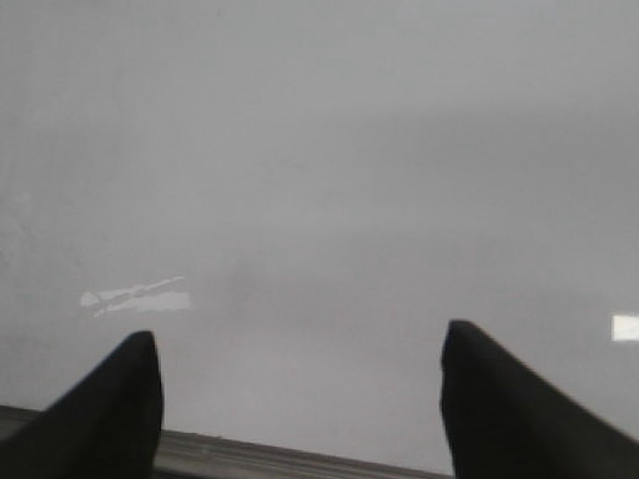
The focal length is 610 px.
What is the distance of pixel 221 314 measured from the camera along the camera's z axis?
0.297m

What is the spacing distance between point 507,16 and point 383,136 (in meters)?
0.071

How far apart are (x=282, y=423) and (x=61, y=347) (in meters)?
0.128

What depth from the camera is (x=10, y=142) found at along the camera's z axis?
1.094ft

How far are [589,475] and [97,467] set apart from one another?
0.200 ft

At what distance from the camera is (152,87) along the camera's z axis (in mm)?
305

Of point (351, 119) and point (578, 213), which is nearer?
point (578, 213)

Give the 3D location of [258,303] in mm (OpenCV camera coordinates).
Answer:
(-29, 30, 291)

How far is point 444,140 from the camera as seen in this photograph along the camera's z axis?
0.263 m

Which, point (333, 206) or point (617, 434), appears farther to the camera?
point (333, 206)

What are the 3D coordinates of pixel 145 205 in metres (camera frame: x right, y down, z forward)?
(-0.088, -0.017, 0.308)

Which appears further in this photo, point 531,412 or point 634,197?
point 634,197

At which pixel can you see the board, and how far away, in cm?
(272,142), 28.6 cm

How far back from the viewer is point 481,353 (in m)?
0.101

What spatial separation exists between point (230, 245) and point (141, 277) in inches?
2.06

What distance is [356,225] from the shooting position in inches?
10.86

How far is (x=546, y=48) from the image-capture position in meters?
0.251

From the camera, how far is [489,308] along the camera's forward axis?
26.1 cm
